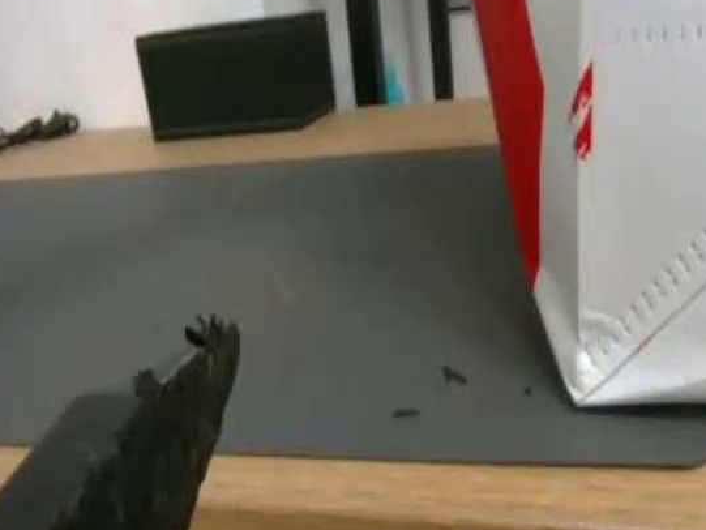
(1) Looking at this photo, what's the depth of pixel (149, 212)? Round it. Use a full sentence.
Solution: The camera is separated from pixel (149, 212) by 0.59m.
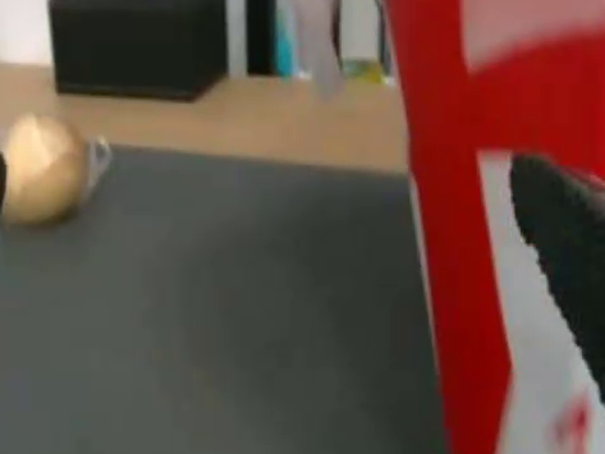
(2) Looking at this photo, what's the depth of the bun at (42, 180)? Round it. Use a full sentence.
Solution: The camera is separated from the bun at (42, 180) by 0.46m.
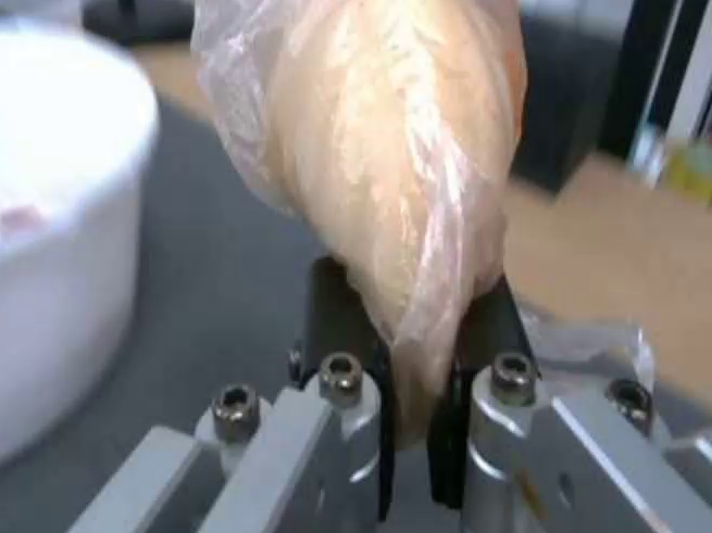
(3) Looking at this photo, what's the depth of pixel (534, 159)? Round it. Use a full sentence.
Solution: The camera is separated from pixel (534, 159) by 0.46m.
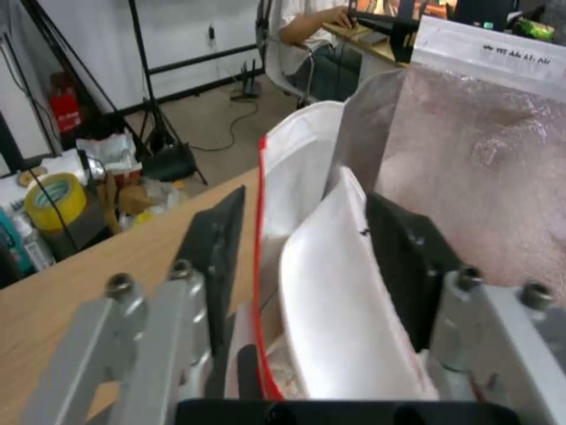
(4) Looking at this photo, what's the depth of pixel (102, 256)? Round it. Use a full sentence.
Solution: The camera is separated from pixel (102, 256) by 0.53m.
